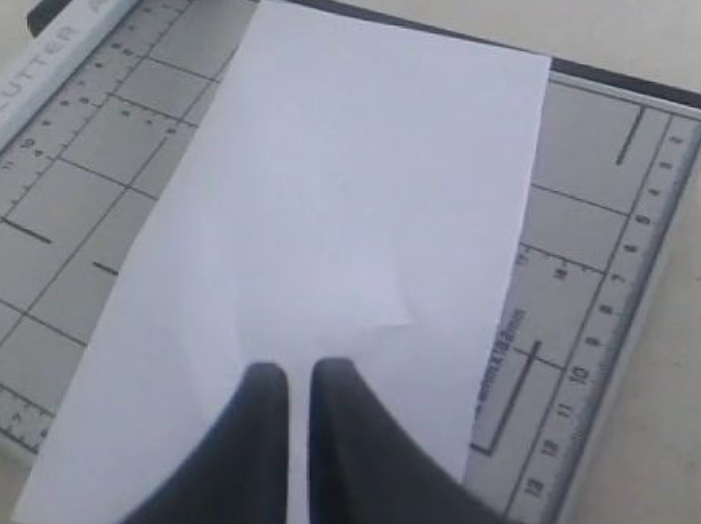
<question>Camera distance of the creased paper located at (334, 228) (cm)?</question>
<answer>21.6</answer>
